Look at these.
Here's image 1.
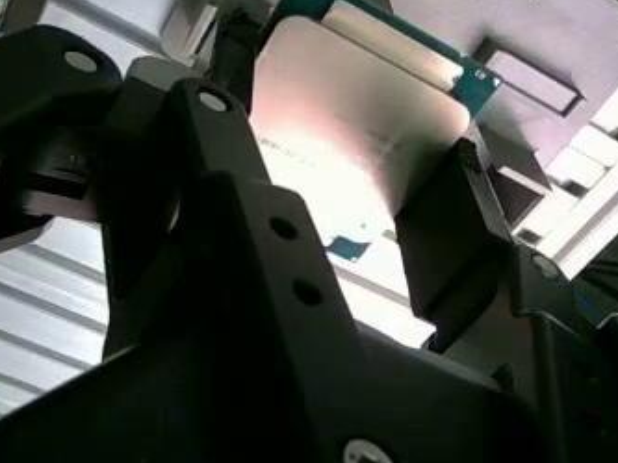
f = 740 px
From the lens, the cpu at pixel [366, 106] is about 14.7 cm away.
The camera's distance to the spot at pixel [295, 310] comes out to 7.7 cm.
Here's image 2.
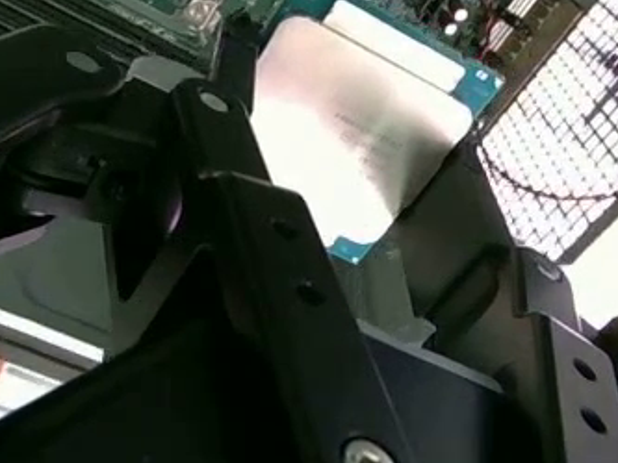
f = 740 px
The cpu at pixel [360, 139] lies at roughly 15.3 cm from the camera.
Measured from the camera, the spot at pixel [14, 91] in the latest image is 9.3 cm away.
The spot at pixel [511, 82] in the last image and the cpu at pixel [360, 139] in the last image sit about 17.6 cm from each other.
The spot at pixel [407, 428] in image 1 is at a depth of 7.2 cm.
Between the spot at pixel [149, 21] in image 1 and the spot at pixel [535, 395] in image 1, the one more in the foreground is the spot at pixel [535, 395] in image 1.
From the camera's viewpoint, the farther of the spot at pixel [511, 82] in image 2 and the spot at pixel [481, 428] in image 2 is the spot at pixel [511, 82] in image 2.
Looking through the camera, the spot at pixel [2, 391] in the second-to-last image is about 51.5 cm away.
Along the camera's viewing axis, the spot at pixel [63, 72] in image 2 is 10.1 cm out.
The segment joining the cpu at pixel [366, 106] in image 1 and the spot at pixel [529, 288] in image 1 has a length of 5.1 cm.
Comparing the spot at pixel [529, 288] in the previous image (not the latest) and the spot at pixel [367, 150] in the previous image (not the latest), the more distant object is the spot at pixel [367, 150] in the previous image (not the latest).
